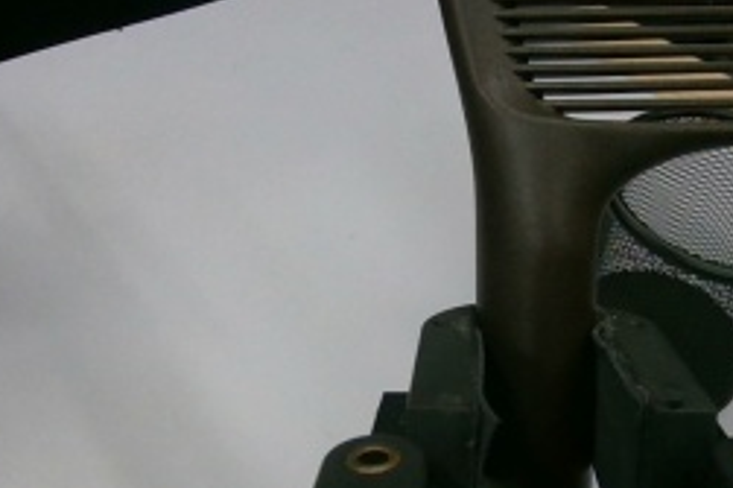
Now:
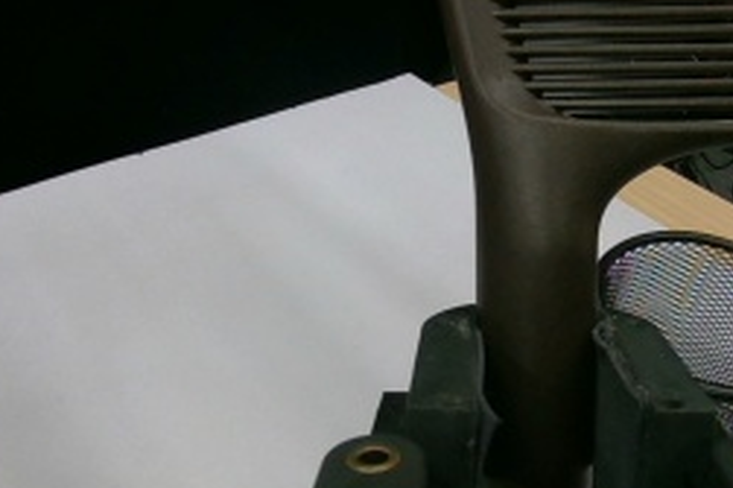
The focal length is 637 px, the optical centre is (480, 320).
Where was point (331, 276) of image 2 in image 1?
[322, 161]
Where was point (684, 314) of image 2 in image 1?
[701, 199]
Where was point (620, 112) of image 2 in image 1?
moved
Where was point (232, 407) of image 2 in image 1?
[217, 297]
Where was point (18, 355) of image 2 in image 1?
out of view
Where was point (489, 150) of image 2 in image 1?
on the gripper
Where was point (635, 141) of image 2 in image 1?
on the gripper
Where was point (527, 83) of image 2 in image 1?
moved
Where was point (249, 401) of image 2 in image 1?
[235, 291]
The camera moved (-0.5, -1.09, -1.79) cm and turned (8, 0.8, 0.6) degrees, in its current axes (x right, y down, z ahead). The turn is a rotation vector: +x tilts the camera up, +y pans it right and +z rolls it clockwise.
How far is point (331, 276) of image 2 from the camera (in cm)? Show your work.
Match in image 1: (322, 161)
Lens distortion: small
With the camera's turn undone = (322, 161) rotated by (-8, -0.8, -0.6) degrees = (315, 254)
Disparity in y = 254 - 276 = -22 px
Pixels from centre = 254 - 320 = -66 px
Depth = (focal length * move down - pixels from centre * move ahead) / disparity = (637 * (-1.09) - (-66) * (-1.79)) / (-22) = (-694.33 - 118.14) / (-22) = -812.47 / (-22) = 36.9 cm
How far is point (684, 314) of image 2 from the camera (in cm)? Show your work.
Match in image 1: (701, 199)
Lens distortion: small
With the camera's turn undone = (701, 199) rotated by (-8, -0.8, -0.6) degrees = (687, 287)
Disparity in y = 287 - 314 = -27 px
Pixels from centre = 287 - 320 = -33 px
Depth = (focal length * move down - pixels from centre * move ahead) / disparity = (637 * (-1.09) - (-33) * (-1.79)) / (-27) = (-694.33 - 59.07) / (-27) = -753.4 / (-27) = 27.9 cm
